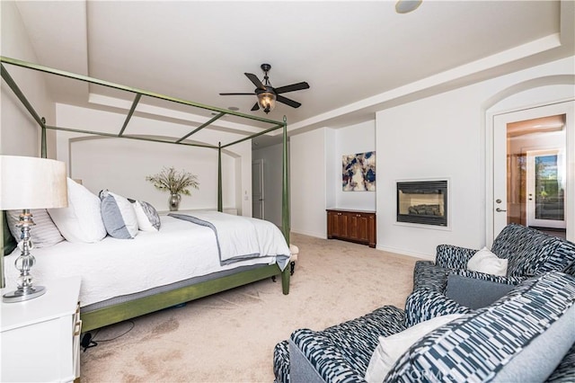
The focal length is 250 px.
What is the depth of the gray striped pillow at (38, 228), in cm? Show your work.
Endpoints: (6, 212), (64, 239)
Actual span ≈ 43.1 cm
Apparent span = √((64 - 6)² + (239 - 212)²) = 64 px
Distance = focal length × actual span / apparent span = 250 × 43.1 / 64 = 168.4 cm
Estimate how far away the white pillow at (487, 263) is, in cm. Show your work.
Endpoints: (467, 261), (507, 268)
Actual span ≈ 30.0 cm
Apparent span = √((507 - 467)² + (268 - 261)²) = 41 px
Distance = focal length × actual span / apparent span = 250 × 30.0 / 41 = 182.9 cm
